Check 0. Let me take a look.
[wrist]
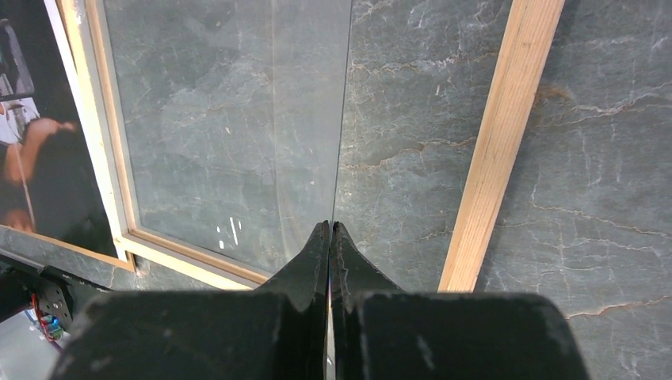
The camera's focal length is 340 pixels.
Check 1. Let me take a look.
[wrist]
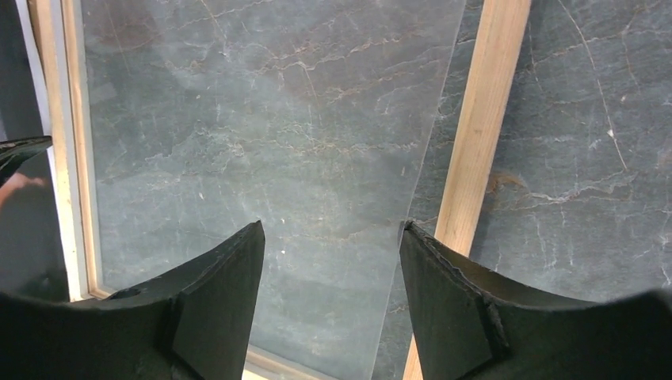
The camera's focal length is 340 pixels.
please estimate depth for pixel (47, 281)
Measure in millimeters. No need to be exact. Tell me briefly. Close to 364 mm.
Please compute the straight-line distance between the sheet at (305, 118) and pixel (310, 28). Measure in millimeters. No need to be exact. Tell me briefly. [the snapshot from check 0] About 57 mm.
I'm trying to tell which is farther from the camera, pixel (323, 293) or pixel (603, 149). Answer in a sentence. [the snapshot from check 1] Pixel (323, 293) sits farther back.
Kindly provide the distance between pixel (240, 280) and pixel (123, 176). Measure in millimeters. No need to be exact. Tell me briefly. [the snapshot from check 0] Looks like 153 mm.
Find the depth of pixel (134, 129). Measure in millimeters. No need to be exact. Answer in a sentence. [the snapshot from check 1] The camera is 276 mm from pixel (134, 129).
